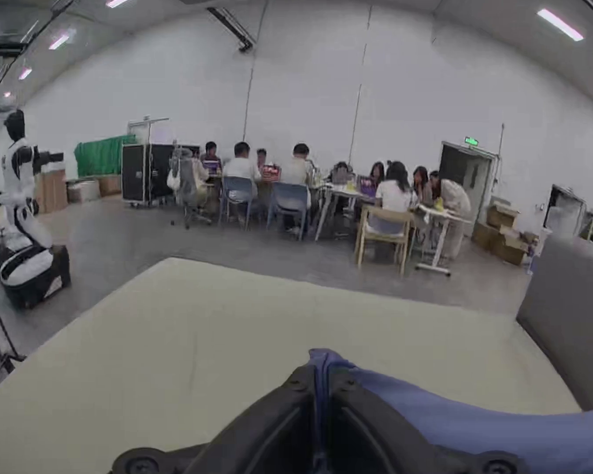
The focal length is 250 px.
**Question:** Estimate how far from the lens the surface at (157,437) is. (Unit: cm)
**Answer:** 38.5 centimeters.

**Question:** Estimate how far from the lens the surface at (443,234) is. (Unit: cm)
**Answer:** 265.7 centimeters.

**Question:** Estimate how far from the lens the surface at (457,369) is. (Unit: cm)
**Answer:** 65.8 centimeters.

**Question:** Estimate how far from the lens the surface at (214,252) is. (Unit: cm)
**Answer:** 270.9 centimeters.

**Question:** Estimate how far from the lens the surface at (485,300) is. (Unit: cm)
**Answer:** 220.1 centimeters.

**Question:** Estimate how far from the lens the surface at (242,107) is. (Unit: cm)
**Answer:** 553.7 centimeters.

